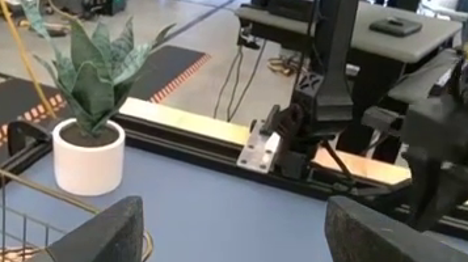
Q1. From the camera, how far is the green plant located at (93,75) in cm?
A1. 48.1

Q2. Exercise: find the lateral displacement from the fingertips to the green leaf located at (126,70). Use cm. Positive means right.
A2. -9.2

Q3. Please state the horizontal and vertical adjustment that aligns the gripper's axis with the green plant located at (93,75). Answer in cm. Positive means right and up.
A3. (-12.3, -3.4)

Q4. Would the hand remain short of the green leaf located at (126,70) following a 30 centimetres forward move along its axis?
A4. Yes

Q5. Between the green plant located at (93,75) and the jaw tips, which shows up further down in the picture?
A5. The jaw tips

